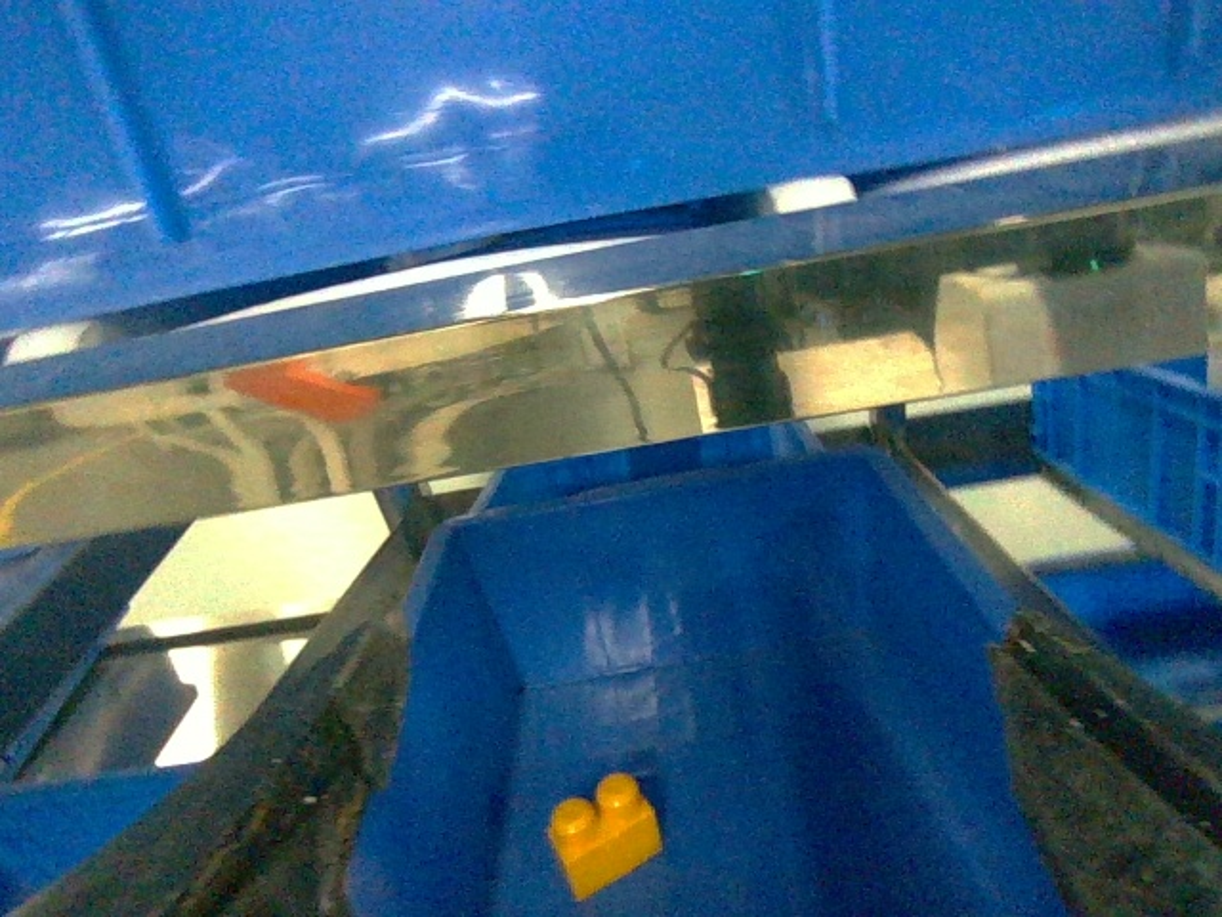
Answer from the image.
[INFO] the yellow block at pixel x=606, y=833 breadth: 66 mm
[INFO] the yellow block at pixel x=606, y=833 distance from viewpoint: 471 mm
